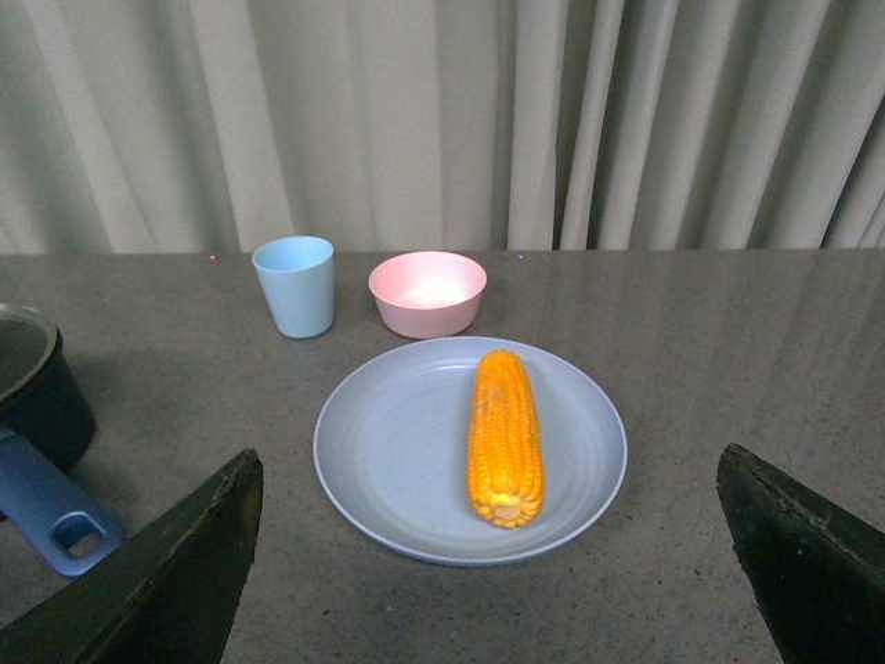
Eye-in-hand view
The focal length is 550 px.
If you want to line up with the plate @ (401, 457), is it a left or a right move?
Left.
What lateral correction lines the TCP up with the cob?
Right by 3.2 cm.
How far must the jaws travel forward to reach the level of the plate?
Approximately 23.2 cm.
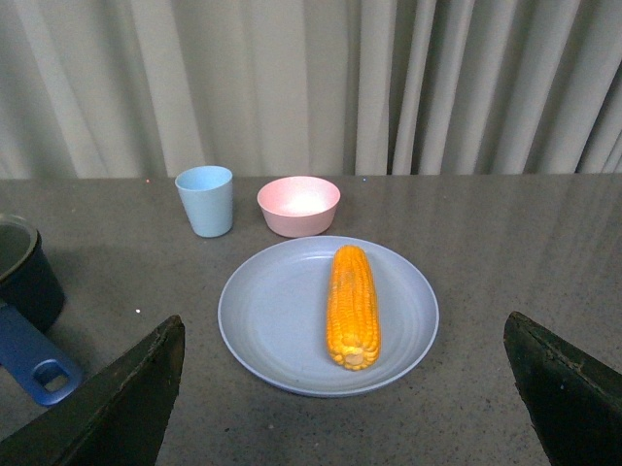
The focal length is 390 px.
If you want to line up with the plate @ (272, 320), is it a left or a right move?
Left.
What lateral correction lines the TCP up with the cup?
Left by 14.6 cm.
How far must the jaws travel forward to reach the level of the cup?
Approximately 38.5 cm.
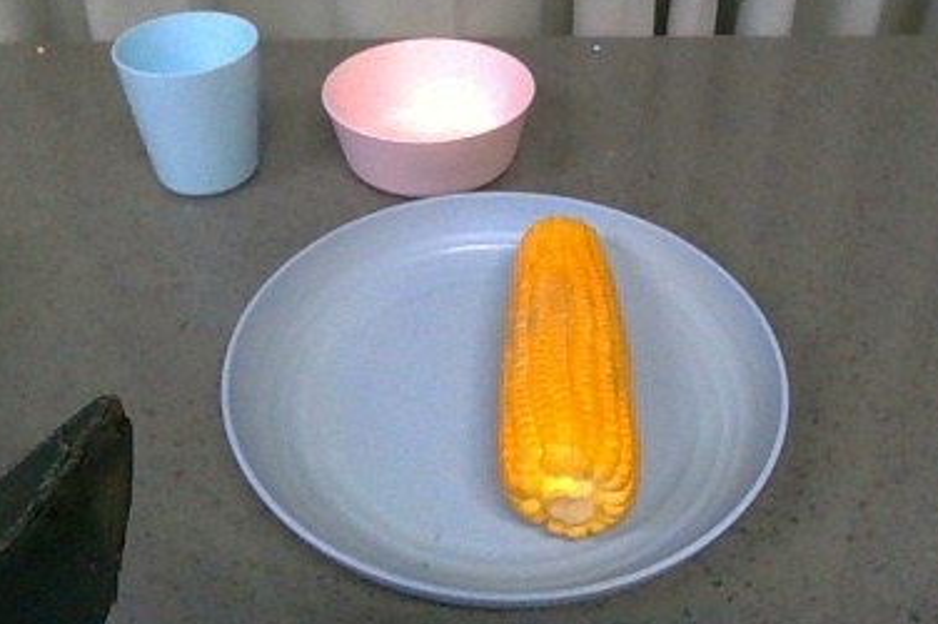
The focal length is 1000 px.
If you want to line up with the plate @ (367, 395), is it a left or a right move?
Left.
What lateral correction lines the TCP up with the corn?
Right by 3.2 cm.
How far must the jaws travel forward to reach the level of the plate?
Approximately 24.0 cm.
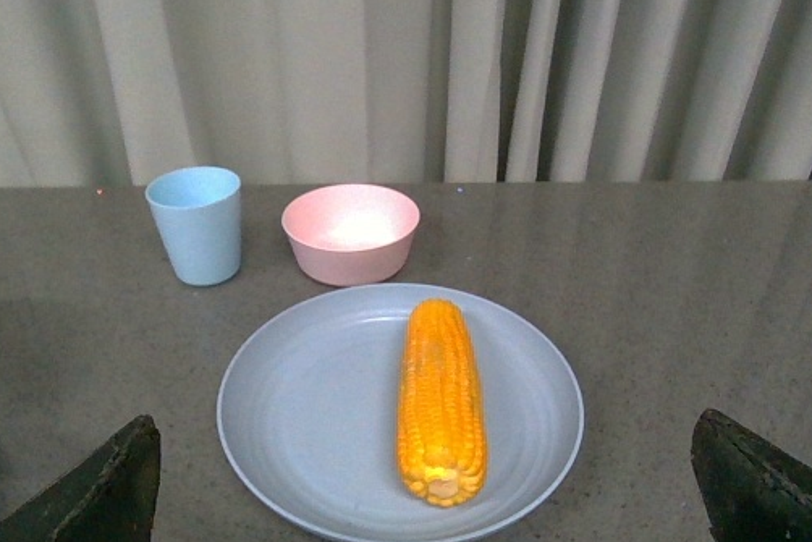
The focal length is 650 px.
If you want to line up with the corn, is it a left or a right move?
Right.
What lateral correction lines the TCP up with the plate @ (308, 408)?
Left by 5.0 cm.
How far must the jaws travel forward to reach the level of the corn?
Approximately 20.6 cm.
